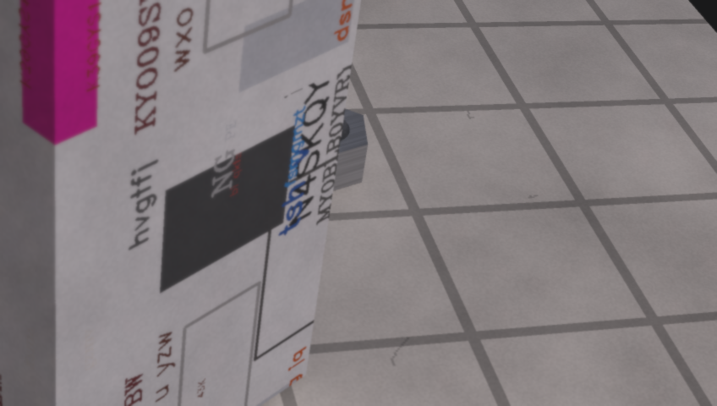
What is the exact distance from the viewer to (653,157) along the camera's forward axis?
425 millimetres

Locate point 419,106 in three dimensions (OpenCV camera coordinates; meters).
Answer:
(0.019, -0.030, 0.431)

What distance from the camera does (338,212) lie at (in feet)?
1.25

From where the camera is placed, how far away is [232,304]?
0.935 feet

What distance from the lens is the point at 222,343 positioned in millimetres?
290

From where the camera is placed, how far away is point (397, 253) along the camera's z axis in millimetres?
370

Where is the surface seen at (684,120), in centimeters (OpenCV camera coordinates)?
(10.6, -2.7, 44.5)

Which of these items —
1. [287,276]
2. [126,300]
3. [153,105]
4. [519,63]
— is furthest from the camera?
[519,63]

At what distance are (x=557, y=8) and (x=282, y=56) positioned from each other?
0.26 metres

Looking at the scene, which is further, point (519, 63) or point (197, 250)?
point (519, 63)

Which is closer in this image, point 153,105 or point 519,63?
point 153,105

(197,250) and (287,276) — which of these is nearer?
(197,250)

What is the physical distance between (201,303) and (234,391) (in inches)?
1.41

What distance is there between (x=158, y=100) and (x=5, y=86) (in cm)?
2.6

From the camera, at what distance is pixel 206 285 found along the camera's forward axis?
0.27m

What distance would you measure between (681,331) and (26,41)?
8.21 inches

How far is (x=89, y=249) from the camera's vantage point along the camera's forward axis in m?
0.24

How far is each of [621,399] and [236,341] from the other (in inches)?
4.00

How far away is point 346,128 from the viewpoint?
39.4 cm

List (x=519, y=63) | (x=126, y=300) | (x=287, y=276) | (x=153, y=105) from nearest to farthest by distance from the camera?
(x=153, y=105)
(x=126, y=300)
(x=287, y=276)
(x=519, y=63)

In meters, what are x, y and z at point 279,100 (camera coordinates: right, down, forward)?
(-0.015, -0.020, 0.262)

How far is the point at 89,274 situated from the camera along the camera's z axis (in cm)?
24.3
